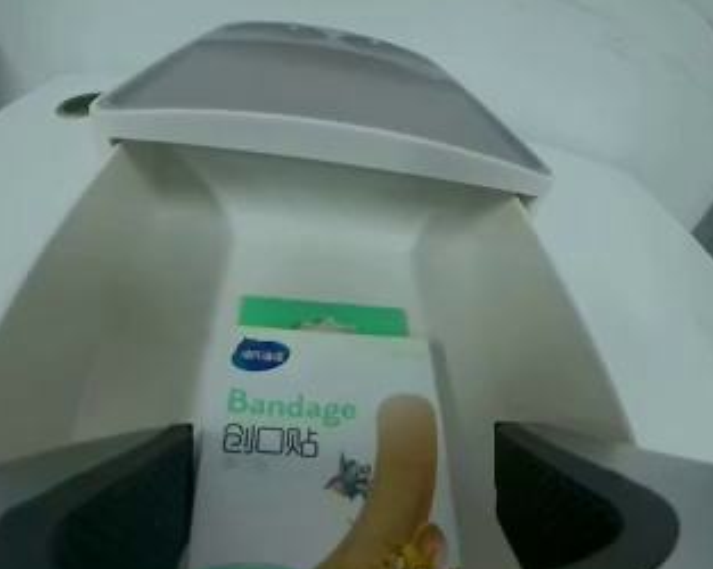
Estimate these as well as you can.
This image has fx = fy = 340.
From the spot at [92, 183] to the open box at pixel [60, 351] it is 6.1 cm.
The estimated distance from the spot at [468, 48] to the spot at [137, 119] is 43.7 cm.
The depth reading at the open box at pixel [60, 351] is 8.8 cm.
